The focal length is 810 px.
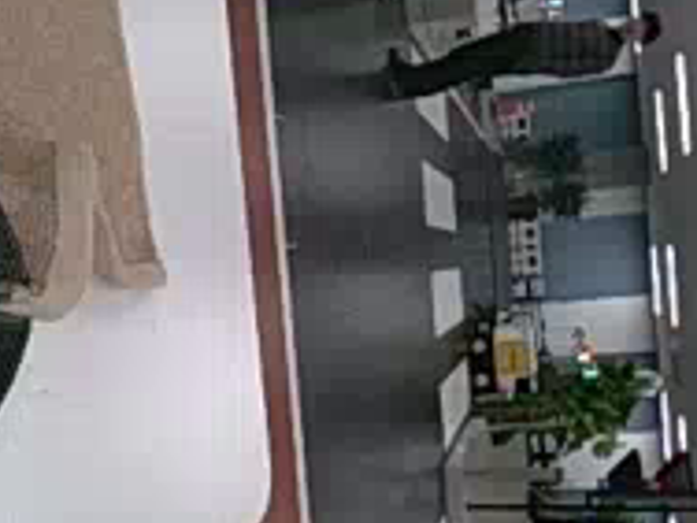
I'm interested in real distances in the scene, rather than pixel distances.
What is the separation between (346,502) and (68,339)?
365.0 cm

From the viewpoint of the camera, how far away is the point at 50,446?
13.95 inches

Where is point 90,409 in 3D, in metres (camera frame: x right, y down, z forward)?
(-0.128, 0.074, 0.388)

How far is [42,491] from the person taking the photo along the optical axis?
34.5cm

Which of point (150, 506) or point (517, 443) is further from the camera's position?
point (517, 443)

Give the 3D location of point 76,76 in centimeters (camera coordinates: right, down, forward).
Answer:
(-13.7, -9.3, 39.9)

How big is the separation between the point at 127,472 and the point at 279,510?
8.920ft

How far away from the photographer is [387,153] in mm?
5448

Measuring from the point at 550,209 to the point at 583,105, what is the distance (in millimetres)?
1473

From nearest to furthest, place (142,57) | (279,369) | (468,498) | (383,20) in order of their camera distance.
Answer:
(142,57), (279,369), (383,20), (468,498)

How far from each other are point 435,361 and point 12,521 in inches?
252.11

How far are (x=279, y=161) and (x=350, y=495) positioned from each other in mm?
1693

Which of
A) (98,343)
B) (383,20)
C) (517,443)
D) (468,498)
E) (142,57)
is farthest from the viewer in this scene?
(517,443)

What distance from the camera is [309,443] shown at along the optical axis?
11.162ft

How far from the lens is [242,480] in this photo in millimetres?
558

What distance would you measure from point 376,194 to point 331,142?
972mm

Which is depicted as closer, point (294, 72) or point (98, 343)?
point (98, 343)

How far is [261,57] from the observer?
3179mm

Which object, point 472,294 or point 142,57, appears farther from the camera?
point 472,294

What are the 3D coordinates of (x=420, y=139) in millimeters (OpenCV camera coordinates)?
(578, -998, 6733)

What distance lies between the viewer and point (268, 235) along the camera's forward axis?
10.140ft

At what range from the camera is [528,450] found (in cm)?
907.3

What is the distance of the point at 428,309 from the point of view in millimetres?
6445
